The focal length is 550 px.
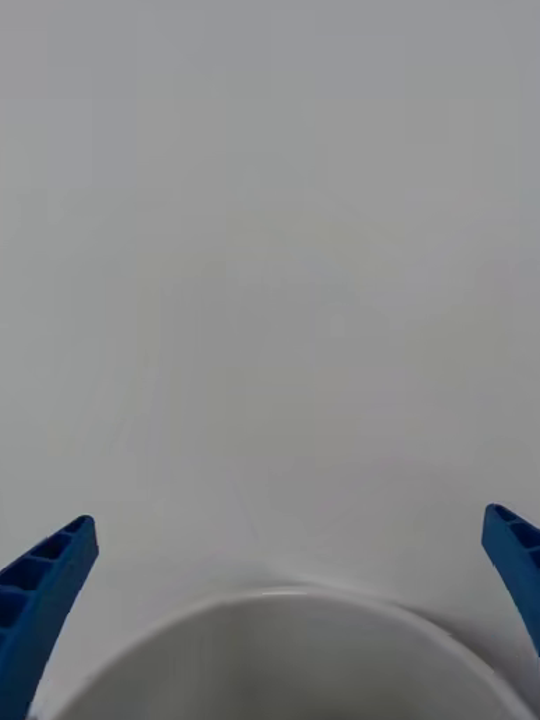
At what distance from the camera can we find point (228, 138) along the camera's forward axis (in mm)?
235

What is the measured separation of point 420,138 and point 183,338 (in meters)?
0.133

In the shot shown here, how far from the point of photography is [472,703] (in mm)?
221

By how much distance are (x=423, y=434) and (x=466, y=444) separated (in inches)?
0.71

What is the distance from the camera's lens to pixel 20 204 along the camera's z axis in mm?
273

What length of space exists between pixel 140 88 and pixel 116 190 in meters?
0.045

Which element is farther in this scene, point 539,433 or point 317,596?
point 317,596

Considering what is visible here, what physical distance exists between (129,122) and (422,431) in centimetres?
18.8

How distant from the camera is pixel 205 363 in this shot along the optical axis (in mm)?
258

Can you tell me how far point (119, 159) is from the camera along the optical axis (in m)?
0.253

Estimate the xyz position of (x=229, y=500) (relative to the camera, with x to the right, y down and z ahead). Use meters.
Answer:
(-0.020, 0.070, 0.272)

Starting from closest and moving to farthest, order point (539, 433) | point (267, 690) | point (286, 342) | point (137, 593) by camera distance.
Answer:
point (539, 433) < point (286, 342) < point (267, 690) < point (137, 593)

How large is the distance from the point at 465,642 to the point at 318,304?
0.175 metres

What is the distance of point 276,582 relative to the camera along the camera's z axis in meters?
0.278

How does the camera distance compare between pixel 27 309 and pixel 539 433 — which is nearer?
pixel 539 433

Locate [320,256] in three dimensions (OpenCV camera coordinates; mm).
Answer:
(21, -44, 231)

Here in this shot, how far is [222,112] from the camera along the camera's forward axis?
234 millimetres

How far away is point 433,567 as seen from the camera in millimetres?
248

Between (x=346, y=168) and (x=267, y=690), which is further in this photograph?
(x=267, y=690)

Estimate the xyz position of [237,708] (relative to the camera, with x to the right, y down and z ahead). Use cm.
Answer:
(-1.6, 17.9, 27.6)

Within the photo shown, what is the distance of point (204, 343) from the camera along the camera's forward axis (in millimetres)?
256

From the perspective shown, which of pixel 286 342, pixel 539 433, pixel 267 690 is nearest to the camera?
pixel 539 433
